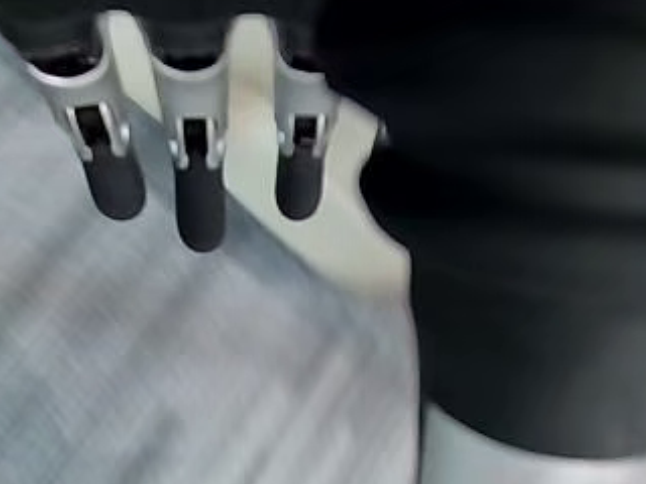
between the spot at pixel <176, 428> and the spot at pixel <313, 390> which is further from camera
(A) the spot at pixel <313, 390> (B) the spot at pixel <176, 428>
A
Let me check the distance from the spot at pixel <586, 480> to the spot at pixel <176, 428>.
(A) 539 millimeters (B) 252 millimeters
A
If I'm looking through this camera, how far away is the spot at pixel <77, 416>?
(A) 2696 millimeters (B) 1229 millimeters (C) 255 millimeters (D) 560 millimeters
D
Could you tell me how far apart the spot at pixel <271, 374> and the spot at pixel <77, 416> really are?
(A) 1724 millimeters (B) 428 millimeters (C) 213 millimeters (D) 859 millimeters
C
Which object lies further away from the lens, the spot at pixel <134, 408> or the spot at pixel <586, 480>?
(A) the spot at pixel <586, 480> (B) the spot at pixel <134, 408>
B
